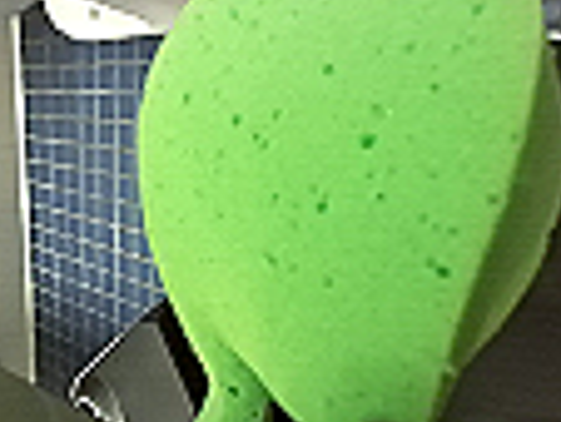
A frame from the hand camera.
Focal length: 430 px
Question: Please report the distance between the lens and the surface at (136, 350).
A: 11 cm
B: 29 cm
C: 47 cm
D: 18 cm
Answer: C

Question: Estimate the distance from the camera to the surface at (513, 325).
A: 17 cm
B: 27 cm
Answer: B

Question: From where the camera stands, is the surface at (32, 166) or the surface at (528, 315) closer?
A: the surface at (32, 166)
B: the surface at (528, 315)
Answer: B

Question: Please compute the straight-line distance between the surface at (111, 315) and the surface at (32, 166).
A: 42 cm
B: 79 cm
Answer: A

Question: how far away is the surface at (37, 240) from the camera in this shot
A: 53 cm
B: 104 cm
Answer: B

